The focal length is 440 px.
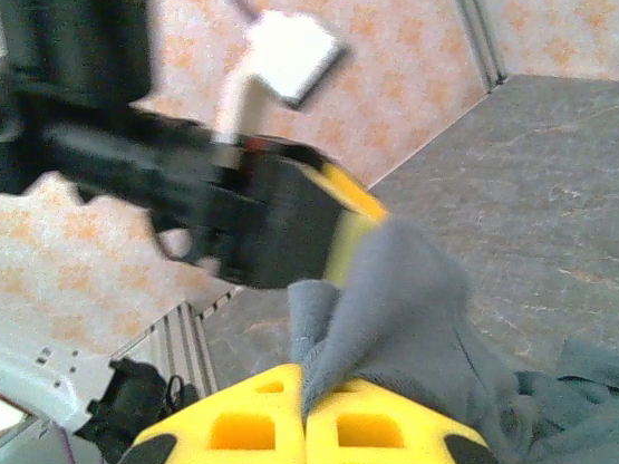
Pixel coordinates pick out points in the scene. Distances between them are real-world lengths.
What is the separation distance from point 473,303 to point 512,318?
0.045 m

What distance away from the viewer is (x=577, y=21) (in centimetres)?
62.2

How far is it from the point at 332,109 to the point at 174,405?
1.720 feet

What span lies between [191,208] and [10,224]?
0.572 metres

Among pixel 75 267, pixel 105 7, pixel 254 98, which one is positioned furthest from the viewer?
pixel 75 267

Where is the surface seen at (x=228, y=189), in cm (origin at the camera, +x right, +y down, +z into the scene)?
(-3.8, -2.0, 20.4)

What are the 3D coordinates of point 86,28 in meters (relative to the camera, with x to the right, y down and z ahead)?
(-0.097, -0.089, 0.186)

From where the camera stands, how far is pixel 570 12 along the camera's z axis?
2.046ft

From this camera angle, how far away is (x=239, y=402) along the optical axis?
0.075 metres

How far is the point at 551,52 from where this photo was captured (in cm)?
69.7

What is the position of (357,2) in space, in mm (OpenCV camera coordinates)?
(79, -376, 704)

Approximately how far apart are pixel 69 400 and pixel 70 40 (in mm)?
352

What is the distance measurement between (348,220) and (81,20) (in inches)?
5.64

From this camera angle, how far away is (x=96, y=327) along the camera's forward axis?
0.755 m

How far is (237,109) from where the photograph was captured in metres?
0.212

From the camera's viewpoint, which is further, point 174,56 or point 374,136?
point 374,136

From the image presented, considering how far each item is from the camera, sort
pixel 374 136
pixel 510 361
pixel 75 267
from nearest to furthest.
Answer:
pixel 510 361 → pixel 75 267 → pixel 374 136

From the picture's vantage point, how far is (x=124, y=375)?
457 mm

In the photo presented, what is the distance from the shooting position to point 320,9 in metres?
0.686

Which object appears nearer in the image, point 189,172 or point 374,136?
point 189,172

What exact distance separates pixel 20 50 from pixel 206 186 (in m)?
0.111

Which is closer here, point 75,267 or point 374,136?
point 75,267

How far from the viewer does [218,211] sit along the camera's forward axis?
19.8 centimetres
